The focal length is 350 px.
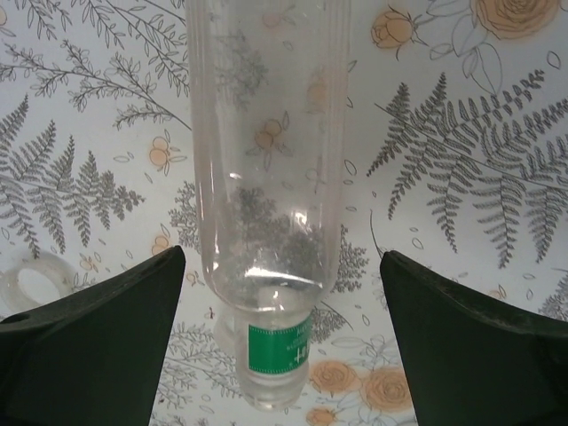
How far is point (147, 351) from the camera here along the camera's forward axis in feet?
0.37

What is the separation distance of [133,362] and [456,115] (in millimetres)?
177

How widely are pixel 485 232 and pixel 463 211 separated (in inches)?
0.73

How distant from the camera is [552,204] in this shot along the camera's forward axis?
186mm

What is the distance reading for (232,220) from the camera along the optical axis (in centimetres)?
20.5

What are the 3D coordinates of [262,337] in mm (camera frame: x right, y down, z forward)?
(-11, 60, 166)

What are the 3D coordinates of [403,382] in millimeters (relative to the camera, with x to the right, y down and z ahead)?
(79, 115, 234)

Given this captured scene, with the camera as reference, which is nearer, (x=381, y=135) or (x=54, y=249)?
(x=381, y=135)

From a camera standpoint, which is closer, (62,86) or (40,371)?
(40,371)

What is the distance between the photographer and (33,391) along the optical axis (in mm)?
63

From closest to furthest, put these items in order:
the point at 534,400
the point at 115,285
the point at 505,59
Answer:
1. the point at 534,400
2. the point at 115,285
3. the point at 505,59

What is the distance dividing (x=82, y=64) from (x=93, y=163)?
2.10 inches

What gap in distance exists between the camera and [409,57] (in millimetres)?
169

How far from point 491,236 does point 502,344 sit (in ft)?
0.49

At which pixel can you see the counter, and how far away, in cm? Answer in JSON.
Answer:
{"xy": [461, 160], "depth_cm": 18.2}

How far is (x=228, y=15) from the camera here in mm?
169

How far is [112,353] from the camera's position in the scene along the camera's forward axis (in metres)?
0.09

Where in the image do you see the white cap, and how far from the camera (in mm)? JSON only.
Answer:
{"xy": [27, 288], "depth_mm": 235}

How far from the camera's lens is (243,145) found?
19.0cm
